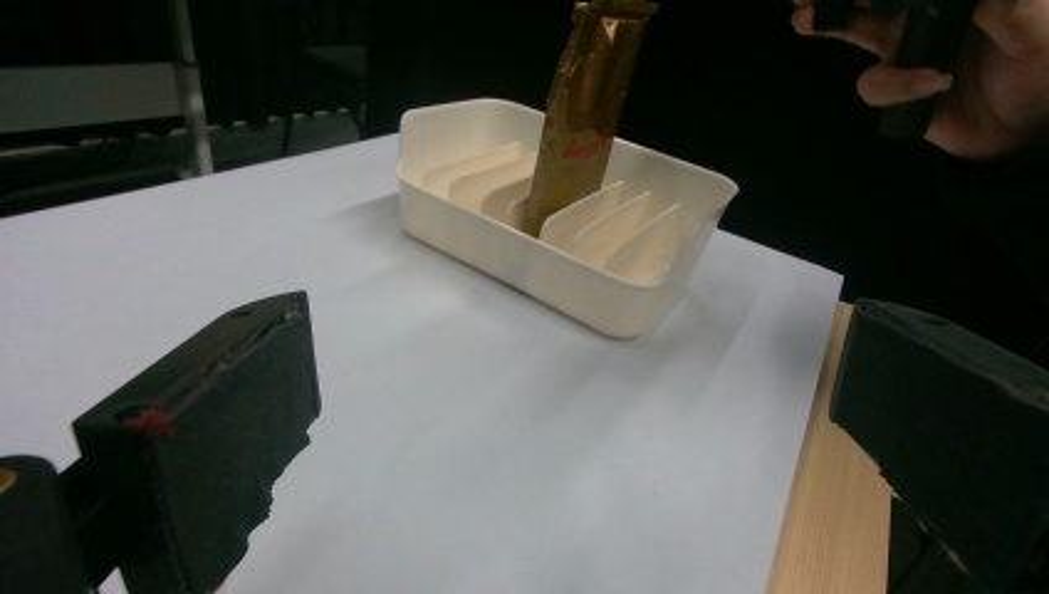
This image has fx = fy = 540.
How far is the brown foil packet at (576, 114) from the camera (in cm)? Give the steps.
True size: about 4.7 cm
Edges: (548, 105), (614, 126)
Apparent size = sqrt((614 - 548)^2 + (126 - 105)^2) = 69 px
Depth = focal length * true size / apparent size = 540 * 4.7 / 69 = 36.8 cm
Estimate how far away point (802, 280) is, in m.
0.495
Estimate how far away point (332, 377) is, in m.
0.290
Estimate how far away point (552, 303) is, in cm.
37.4
